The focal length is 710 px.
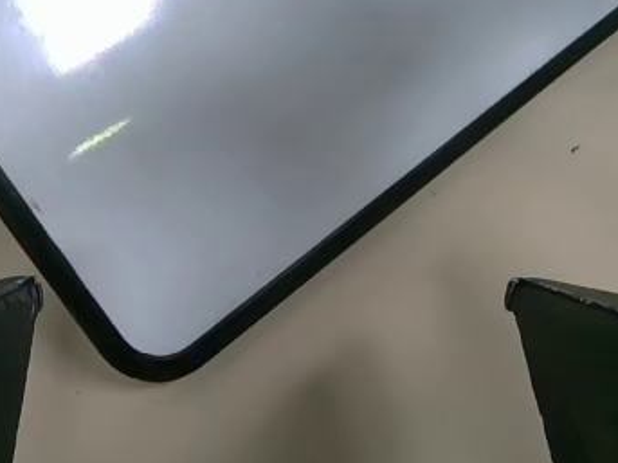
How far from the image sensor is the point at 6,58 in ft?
0.367

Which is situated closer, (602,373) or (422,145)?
(602,373)

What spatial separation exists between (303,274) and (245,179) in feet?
0.069

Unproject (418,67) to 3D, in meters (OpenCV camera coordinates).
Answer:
(0.022, -0.033, 0.147)

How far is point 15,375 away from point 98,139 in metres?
0.046

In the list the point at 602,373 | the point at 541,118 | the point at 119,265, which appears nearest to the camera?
the point at 602,373

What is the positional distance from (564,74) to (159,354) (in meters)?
0.112

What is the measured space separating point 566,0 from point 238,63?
0.264 feet

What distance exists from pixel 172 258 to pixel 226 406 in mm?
28

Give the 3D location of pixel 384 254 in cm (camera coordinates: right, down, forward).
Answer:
(1.5, 0.5, 14.4)

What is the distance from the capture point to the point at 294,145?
0.438ft

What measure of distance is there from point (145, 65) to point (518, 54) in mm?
82

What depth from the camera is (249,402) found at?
0.416ft

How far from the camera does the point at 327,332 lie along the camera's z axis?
5.32 inches

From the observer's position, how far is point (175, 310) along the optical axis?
0.121 m

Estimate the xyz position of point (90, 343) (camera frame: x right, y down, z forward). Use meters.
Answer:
(-0.037, 0.019, 0.117)

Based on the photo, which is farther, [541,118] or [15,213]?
[541,118]

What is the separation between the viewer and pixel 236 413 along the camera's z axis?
0.412 ft

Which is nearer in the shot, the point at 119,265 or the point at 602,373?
the point at 602,373

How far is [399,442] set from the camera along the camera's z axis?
124mm

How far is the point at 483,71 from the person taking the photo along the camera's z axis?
0.154 metres

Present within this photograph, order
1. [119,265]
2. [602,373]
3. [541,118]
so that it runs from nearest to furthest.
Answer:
1. [602,373]
2. [119,265]
3. [541,118]

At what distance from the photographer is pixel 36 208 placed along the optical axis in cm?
11.2
